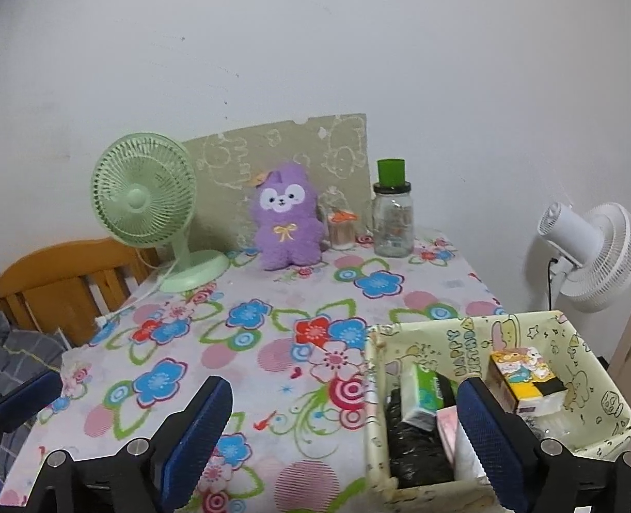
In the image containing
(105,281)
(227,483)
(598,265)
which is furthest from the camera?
(105,281)

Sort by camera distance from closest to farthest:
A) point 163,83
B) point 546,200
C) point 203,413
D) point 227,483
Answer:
point 203,413 → point 227,483 → point 163,83 → point 546,200

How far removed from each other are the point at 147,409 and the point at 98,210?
39.0 centimetres

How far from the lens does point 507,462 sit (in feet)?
0.201

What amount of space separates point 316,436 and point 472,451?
0.159 m

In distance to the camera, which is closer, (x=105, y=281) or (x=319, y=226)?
(x=319, y=226)

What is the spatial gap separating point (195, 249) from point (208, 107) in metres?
0.359

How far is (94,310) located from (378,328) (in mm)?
979

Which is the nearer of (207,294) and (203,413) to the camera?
(203,413)

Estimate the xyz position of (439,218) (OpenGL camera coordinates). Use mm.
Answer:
(299, 99, -736)

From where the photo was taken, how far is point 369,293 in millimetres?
509

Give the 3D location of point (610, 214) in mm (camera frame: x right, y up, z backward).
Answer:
(699, 132, -515)

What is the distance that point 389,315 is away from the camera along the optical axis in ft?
1.457

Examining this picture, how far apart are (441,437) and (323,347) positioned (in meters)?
0.219

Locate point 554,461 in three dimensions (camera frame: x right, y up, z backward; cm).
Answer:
(6.1, -5.1, -5.1)

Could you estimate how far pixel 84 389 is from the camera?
0.364 meters

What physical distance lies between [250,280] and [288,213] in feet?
0.496

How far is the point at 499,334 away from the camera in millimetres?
251

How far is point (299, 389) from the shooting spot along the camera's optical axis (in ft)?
1.117

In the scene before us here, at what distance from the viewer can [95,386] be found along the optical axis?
37.2 centimetres

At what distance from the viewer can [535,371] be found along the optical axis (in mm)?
215

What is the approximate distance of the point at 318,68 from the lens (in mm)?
611

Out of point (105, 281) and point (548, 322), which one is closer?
point (548, 322)
